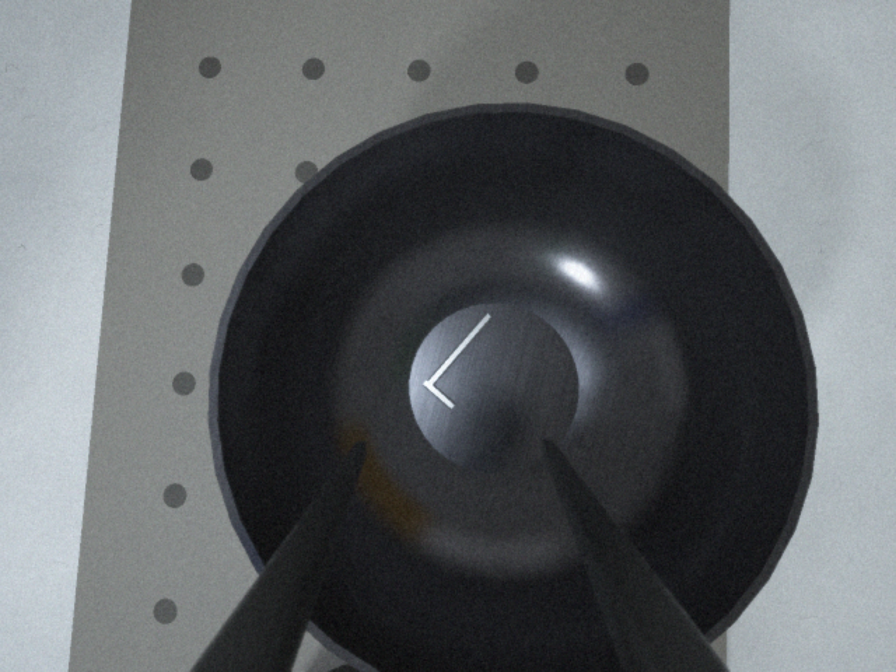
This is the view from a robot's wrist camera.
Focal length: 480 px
1. The bowl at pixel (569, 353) — how far ahead of the fingertips along the approach axis? Give it in millimeters.
97
2. Homework: in the wrist camera image, how far above or below the gripper axis is the spot at pixel (114, 74)? Give it in millimeters.
up by 123
3. How far to the side of the end effector does the spot at pixel (511, 619) lie? Give it in millimeters.
right by 21
4. Based on the hand-eye camera, up or down to aim at the spot at pixel (511, 619)?
down
5. How should the TCP move vertically in its camera image, up or down, to point straight at the spot at pixel (688, 528)?
down
6. Is the bowl right of the gripper or left of it?
right
